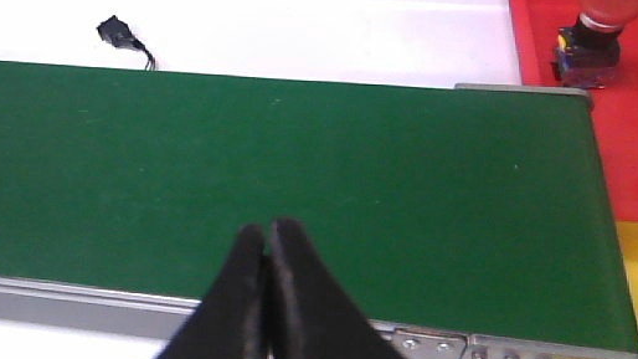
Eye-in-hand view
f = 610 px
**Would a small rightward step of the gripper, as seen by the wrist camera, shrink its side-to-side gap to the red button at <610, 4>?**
yes

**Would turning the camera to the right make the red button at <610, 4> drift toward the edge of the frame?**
no

